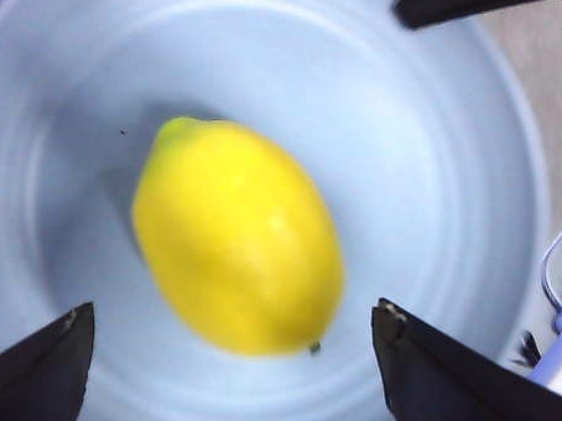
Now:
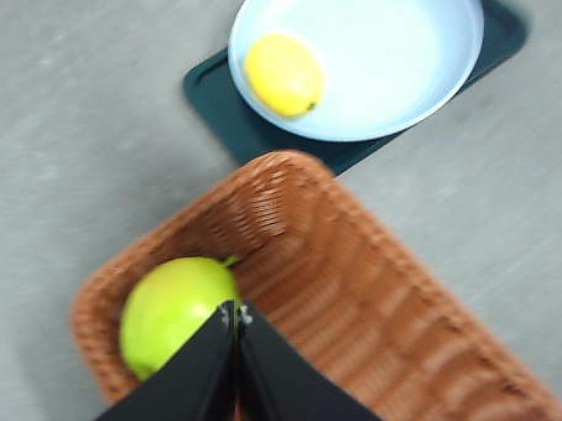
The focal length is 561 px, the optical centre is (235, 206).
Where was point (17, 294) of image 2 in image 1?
out of view
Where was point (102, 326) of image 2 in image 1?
out of view
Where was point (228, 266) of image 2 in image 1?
out of view
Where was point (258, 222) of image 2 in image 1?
out of view
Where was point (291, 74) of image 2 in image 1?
out of view
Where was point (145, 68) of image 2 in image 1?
out of view
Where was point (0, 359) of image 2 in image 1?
out of view
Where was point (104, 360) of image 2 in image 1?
out of view
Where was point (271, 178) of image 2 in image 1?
out of view
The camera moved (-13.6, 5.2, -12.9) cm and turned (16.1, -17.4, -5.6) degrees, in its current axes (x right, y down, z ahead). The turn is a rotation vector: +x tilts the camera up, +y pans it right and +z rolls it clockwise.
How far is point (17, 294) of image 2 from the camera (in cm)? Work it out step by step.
Match in image 1: out of view, so can't triangulate
Estimated depth ~ 44.8 cm
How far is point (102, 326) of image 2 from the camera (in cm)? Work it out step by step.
Match in image 1: out of view, so can't triangulate
Estimated depth ~ 36.7 cm
